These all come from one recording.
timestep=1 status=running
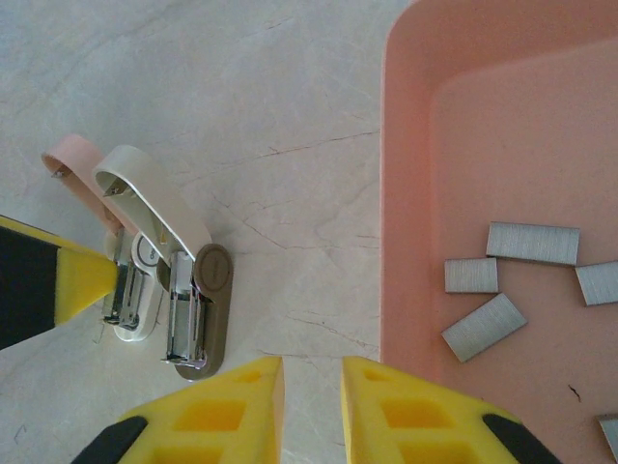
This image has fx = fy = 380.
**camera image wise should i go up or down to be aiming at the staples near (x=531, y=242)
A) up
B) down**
A)

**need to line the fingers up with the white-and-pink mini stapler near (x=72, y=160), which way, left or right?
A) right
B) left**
B)

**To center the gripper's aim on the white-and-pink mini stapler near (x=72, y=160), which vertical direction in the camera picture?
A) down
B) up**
B)

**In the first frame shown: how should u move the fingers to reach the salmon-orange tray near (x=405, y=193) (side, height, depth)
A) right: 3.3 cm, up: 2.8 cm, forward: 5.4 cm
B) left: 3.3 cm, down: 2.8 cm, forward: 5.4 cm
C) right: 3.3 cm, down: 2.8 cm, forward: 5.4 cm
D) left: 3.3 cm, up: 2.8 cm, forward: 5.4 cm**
A)

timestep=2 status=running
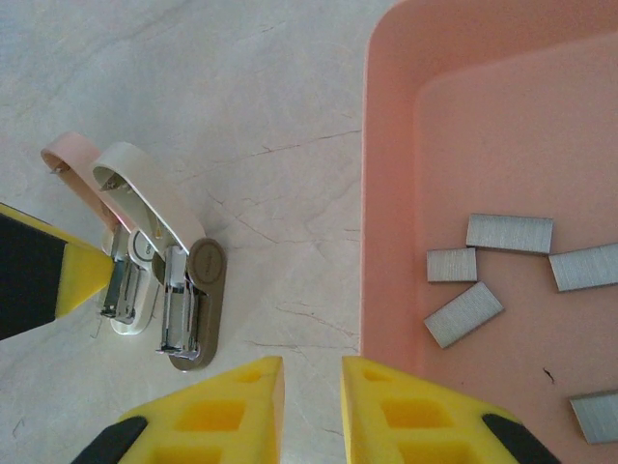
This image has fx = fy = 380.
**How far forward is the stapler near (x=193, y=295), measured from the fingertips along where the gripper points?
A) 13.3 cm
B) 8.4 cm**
B)

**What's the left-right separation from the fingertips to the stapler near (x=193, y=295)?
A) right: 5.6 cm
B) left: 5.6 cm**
B)

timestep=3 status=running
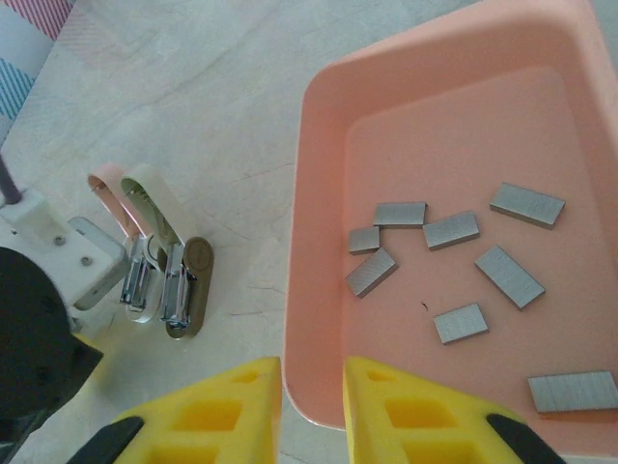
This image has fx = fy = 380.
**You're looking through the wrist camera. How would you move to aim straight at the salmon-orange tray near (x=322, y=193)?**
Right: 0.7 cm, up: 0.2 cm

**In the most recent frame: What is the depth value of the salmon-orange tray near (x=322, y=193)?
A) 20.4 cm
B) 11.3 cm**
A)

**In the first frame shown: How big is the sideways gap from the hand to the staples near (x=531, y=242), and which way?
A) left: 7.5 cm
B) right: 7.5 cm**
B)

